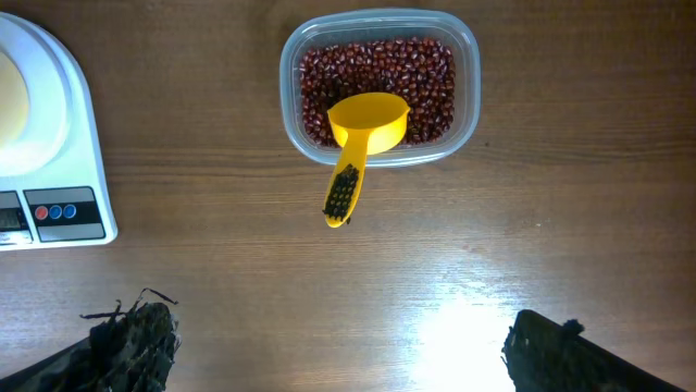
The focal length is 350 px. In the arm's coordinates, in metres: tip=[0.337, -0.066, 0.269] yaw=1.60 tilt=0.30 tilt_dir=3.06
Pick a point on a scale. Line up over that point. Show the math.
Scale: at (57, 213)
Where the gripper would land: (339, 224)
Error right in the picture ≈ -0.280 m
Error up in the picture ≈ -0.018 m (measured parallel to the ground, though from here the point appears above the landing spot)
Picture right, in the arm's axes = (cos(yaw), sin(yaw)) = (cos(1.60), sin(1.60)) = (-0.029, 1.000)
Picture up, in the arm's axes = (-sin(yaw), cos(yaw)) = (-1.000, -0.029)
Move = error right · picture right + error up · picture up = -0.280 · (-0.029, 1.000) + (-0.018) · (-1.000, -0.029) = (0.026, -0.279) m
Goal = tip + move = (0.337, -0.066) + (0.026, -0.279) = (0.363, -0.345) m
Length of the move = √(0.026² + (-0.279)²) = 0.280 m
Lined up before the move (within 0.02 m)? 0.280 ≥ 0.02, so no
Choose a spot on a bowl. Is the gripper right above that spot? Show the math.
Bowl: at (387, 23)
Where the gripper would land: (339, 224)
Error right in the picture ≈ 0.039 m
Error up in the picture ≈ 0.146 m
Picture right, in the arm's axes = (cos(yaw), sin(yaw)) = (cos(1.60), sin(1.60)) = (-0.029, 1.000)
Picture up, in the arm's axes = (-sin(yaw), cos(yaw)) = (-1.000, -0.029)
Move = error right · picture right + error up · picture up = 0.039 · (-0.029, 1.000) + 0.146 · (-1.000, -0.029) = (-0.147, 0.035) m
Goal = tip + move = (0.337, -0.066) + (-0.147, 0.035) = (0.190, -0.031) m
Length of the move = √((-0.147)² + 0.035²) = 0.151 m
Lined up (within 0.02 m)? 0.151 ≥ 0.02, so no
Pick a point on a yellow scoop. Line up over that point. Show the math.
Yellow scoop: at (368, 115)
Where the gripper would land: (339, 224)
Error right in the picture ≈ 0.024 m
Error up in the picture ≈ 0.073 m
Picture right, in the arm's axes = (cos(yaw), sin(yaw)) = (cos(1.60), sin(1.60)) = (-0.029, 1.000)
Picture up, in the arm's axes = (-sin(yaw), cos(yaw)) = (-1.000, -0.029)
Move = error right · picture right + error up · picture up = 0.024 · (-0.029, 1.000) + 0.073 · (-1.000, -0.029) = (-0.074, 0.022) m
Goal = tip + move = (0.337, -0.066) + (-0.074, 0.022) = (0.263, -0.044) m
Length of the move = √((-0.074)² + 0.022²) = 0.077 m
Lined up before the move (within 0.02 m)? 0.077 ≥ 0.02, so no
